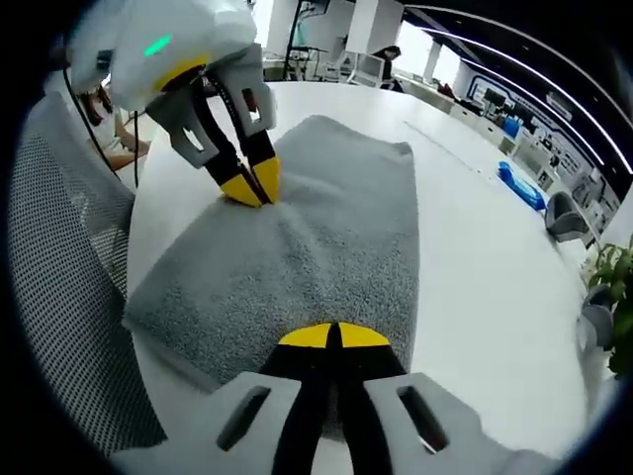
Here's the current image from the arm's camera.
- How much farther away does pixel (x=471, y=116) sit than pixel (x=274, y=209)?
- Estimated 1.674 meters.
- How much farther away does pixel (x=451, y=108) sit than pixel (x=258, y=307)?
- Estimated 2.089 meters.
- How much farther away does pixel (x=353, y=225) sit than pixel (x=225, y=361)?
- Estimated 0.084 meters.
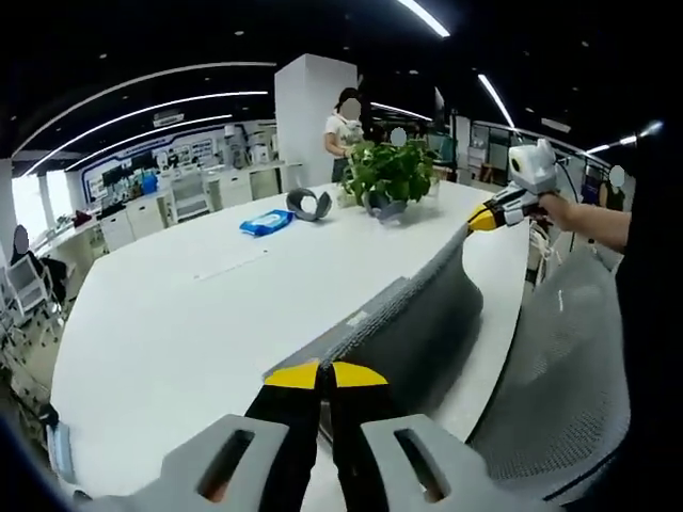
- How much farther away does pixel (x=202, y=144) sit than pixel (x=472, y=195)?
- Estimated 3.655 meters.
- How much farther away does pixel (x=448, y=138) sit than pixel (x=353, y=248)?
- Estimated 1.103 meters.
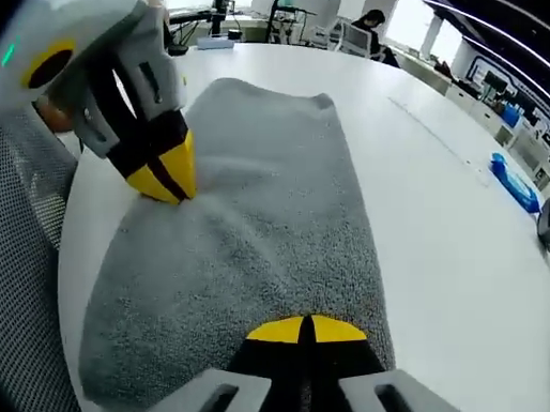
- How much farther away does pixel (x=434, y=46) sit than pixel (x=326, y=252)?
- Estimated 3.501 meters.
